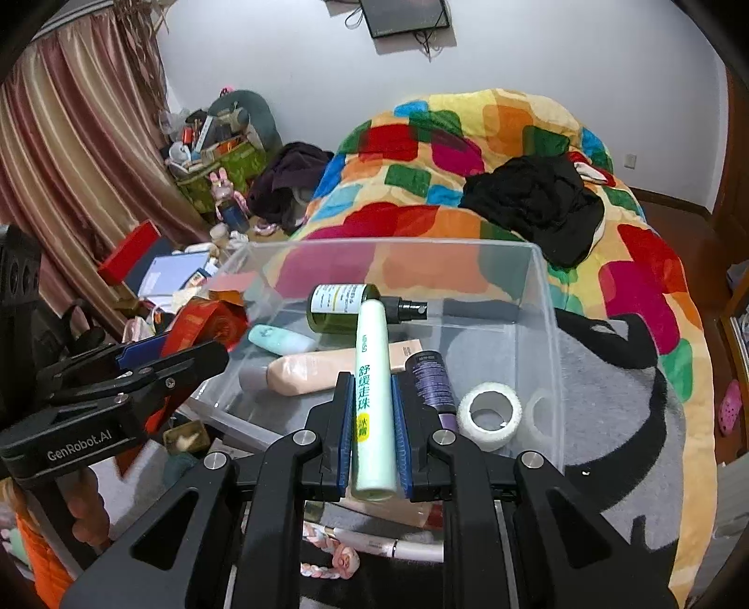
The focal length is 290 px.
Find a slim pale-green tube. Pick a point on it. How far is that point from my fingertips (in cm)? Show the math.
Where the fingertips would meet: pixel (370, 390), depth ≈ 12.9 cm
Slim pale-green tube: pixel (375, 474), depth ≈ 8.2 cm
Ahead = object depth − fingertip depth = 8.2 − 12.9 = -4.7 cm
Right of the fingertips ≈ 0.1 cm
Down from the fingertips ≈ 1.6 cm
Distance = √(ahead² + right² + down²) = √((-4.7)² + 0.1² + 1.6²) = 5.0 cm
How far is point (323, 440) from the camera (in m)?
0.079
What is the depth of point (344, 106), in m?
1.353
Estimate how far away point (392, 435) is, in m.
0.095
